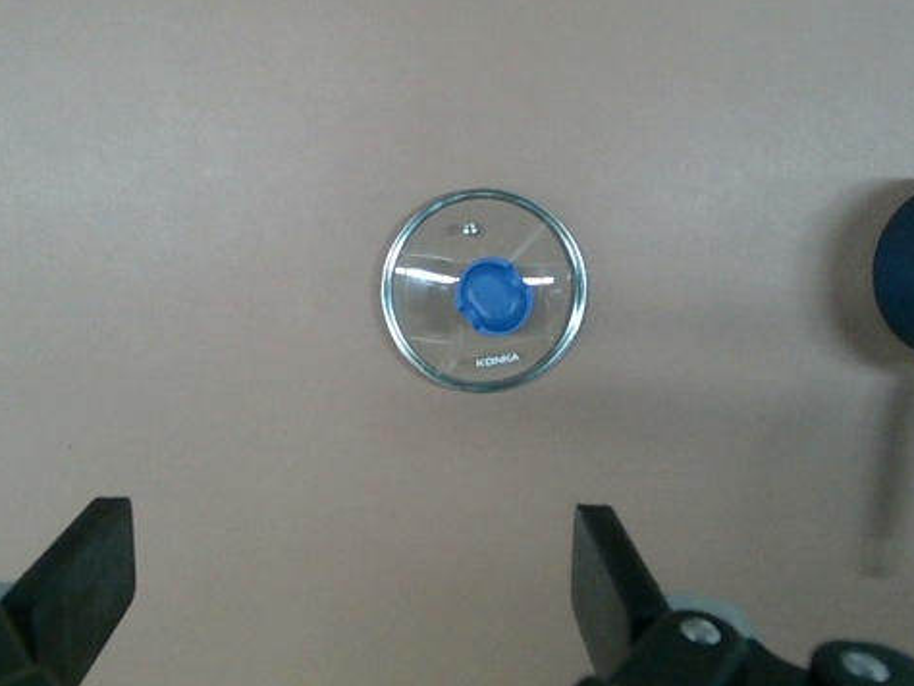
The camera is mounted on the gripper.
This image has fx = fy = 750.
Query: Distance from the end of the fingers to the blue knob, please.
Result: ~42.9 centimeters
